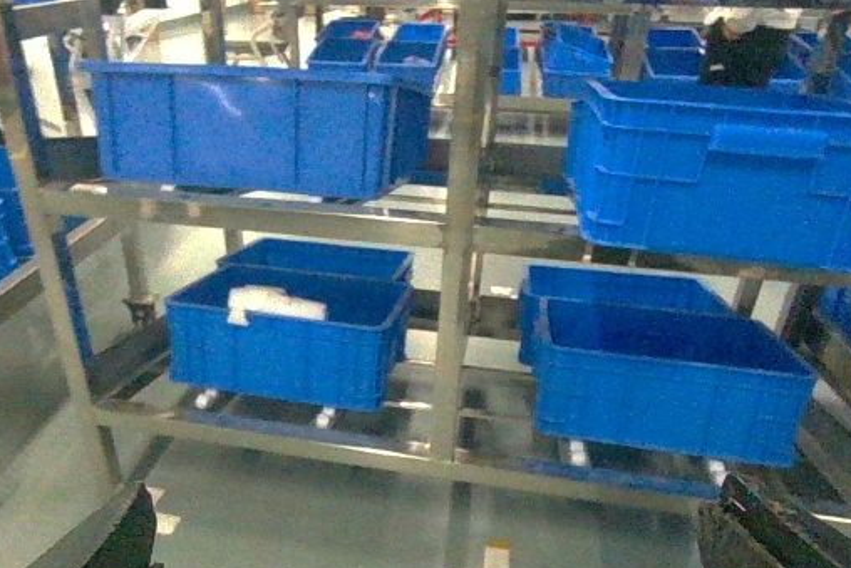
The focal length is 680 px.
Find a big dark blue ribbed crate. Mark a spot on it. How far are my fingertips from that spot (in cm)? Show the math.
Where the fingertips would meet: pixel (436, 488), depth ≈ 10.0 cm
Big dark blue ribbed crate: pixel (627, 389), depth ≈ 113.5 cm
Forward = object depth − fingertip depth = 113.5 − 10.0 = 103.5 cm
Right of the fingertips ≈ 41.0 cm
Down from the fingertips ≈ 6.8 cm
Straight-line distance = √(forward² + right² + down²) = √(103.5² + 41.0² + 6.8²) = 111.5 cm
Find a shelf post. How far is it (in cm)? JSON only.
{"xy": [479, 19], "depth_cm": 80.0}
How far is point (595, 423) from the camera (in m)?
1.171
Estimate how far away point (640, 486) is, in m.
1.077
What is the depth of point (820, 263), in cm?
74.7
